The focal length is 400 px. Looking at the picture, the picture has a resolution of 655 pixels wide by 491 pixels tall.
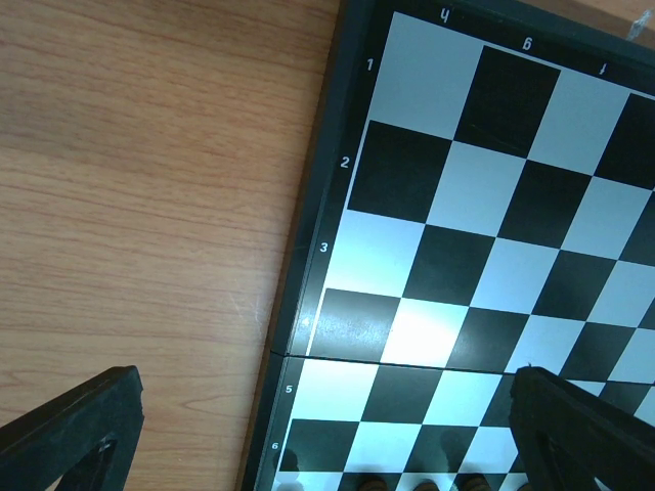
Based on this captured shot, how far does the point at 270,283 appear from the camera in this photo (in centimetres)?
16.6

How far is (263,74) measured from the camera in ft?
0.450

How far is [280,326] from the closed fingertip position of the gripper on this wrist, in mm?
67

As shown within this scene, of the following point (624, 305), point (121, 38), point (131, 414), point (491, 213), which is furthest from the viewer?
point (624, 305)

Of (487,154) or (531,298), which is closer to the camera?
(487,154)

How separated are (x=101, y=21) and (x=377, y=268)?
0.403 ft

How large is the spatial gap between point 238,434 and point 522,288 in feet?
0.482

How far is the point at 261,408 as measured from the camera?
6.80 inches

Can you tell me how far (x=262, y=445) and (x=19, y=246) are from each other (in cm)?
12.6

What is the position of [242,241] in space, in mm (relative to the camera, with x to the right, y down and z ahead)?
(-32, -2, 158)

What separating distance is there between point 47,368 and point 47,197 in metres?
0.073

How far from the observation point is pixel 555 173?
153 mm

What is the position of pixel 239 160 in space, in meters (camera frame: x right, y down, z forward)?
(-0.031, -0.032, 0.146)

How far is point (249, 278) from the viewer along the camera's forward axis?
16.4 centimetres

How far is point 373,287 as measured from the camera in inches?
6.19

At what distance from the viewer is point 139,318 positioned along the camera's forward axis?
0.529 ft

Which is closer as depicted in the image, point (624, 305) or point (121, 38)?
point (121, 38)

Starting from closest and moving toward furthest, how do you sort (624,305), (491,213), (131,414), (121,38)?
1. (131,414)
2. (121,38)
3. (491,213)
4. (624,305)

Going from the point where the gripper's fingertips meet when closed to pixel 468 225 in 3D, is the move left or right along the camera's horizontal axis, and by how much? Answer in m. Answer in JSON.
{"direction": "right", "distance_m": 0.055}

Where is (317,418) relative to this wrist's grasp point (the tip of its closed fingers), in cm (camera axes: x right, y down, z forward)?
(-0.3, 4.1, 8.1)

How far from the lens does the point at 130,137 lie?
13.7cm

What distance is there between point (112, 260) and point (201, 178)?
4.7cm

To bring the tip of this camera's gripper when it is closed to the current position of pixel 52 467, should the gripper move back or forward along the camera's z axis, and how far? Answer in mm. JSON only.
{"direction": "back", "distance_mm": 30}

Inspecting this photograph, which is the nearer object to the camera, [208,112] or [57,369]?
[208,112]

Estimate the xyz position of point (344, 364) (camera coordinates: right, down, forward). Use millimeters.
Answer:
(9, 49, 168)

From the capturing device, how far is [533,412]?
0.084m

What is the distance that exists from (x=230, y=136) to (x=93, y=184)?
0.167 feet
